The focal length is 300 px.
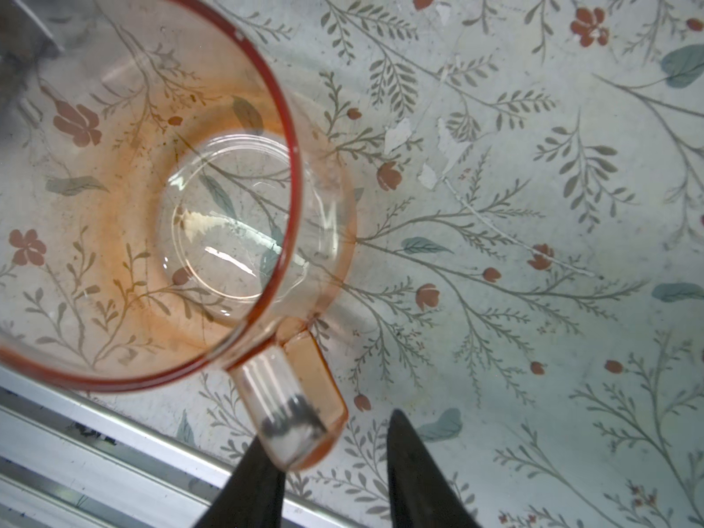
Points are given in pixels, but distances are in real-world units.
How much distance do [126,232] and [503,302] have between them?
18.4 centimetres

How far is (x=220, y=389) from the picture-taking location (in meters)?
0.142

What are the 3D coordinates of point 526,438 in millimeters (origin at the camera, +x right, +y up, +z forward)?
(84, -78, 148)

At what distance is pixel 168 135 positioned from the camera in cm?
13.7

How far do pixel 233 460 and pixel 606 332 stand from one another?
0.618 ft

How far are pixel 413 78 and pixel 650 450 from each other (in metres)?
0.202

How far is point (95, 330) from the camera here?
0.139 metres

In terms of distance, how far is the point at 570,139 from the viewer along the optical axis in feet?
0.475

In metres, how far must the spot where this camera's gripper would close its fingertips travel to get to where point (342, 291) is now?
0.060

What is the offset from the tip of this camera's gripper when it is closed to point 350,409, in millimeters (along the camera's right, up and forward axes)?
(4, -17, 49)

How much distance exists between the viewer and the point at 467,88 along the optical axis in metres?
0.142

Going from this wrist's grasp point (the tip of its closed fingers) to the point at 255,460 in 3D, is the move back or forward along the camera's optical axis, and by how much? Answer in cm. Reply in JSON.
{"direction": "back", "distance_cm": 2.5}

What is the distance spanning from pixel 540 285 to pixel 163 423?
193 millimetres

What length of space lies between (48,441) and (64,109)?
5.99 inches

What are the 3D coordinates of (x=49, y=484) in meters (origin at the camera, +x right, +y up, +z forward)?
(-0.149, -0.102, 0.141)

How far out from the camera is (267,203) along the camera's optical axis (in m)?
0.140

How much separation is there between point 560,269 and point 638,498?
109mm

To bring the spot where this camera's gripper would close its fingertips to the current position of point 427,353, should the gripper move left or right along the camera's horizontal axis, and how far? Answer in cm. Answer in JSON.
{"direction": "right", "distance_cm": 4.1}

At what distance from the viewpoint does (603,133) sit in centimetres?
14.5

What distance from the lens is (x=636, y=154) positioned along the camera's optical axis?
146 mm

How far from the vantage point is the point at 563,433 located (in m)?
0.149

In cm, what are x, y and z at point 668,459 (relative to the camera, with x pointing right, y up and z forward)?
(15.1, -8.7, 15.1)
